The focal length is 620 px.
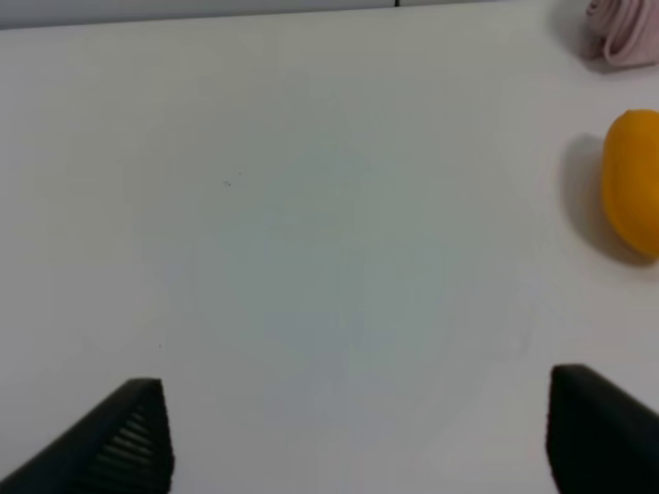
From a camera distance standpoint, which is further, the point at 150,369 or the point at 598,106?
the point at 598,106

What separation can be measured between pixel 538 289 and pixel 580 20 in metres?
0.308

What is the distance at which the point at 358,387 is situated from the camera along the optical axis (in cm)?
38.6

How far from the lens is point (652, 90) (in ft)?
1.775

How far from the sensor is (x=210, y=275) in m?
0.430

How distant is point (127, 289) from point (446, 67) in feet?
1.088

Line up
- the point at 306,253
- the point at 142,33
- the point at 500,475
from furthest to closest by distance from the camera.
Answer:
the point at 142,33 → the point at 306,253 → the point at 500,475

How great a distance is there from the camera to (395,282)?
1.408ft

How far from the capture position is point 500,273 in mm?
426

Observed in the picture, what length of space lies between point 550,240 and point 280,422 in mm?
225

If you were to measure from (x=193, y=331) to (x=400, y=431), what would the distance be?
0.476ft

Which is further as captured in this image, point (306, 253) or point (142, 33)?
point (142, 33)

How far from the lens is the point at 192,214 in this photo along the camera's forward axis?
0.455 meters

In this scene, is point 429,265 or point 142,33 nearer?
point 429,265

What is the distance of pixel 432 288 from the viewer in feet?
1.375

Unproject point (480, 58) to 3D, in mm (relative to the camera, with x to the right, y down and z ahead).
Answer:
(135, -165, 561)

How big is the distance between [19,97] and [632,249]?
18.97 inches

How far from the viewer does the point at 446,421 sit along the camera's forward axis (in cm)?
37.3

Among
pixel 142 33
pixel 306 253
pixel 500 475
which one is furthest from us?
pixel 142 33

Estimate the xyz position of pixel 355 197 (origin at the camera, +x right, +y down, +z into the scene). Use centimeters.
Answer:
(2.1, -3.5, 47.2)

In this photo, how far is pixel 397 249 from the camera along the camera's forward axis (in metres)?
0.446

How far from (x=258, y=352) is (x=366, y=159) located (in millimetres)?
181

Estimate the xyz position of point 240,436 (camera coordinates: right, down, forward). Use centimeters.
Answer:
(-5.1, 11.3, 36.9)
